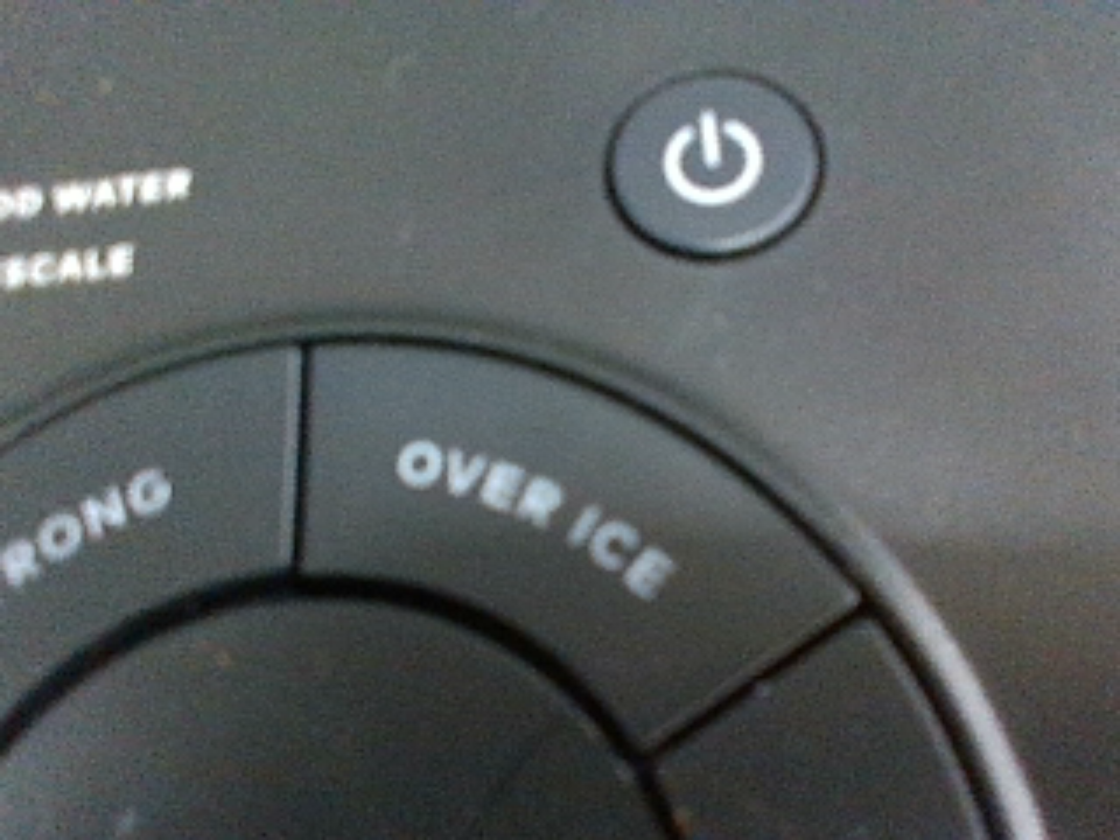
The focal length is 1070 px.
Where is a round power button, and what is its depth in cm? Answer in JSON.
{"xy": [719, 155], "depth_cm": 6.2}
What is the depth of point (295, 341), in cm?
6.1
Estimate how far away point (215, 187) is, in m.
0.07
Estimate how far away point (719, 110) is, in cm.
6.3
